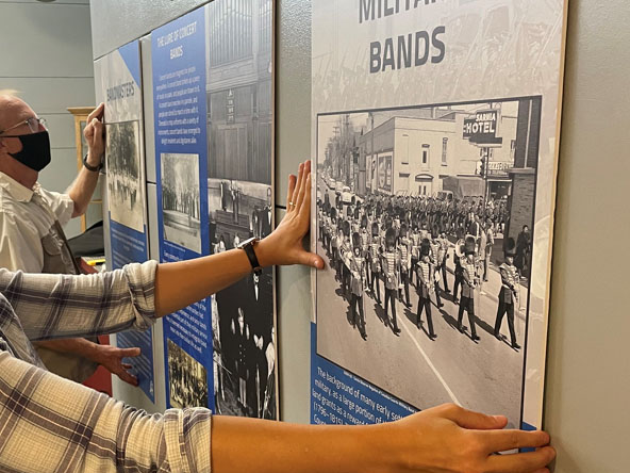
- What depth would a depth sensor at the camera report for the exhibit panel @ x=127, y=184?
- 196 centimetres
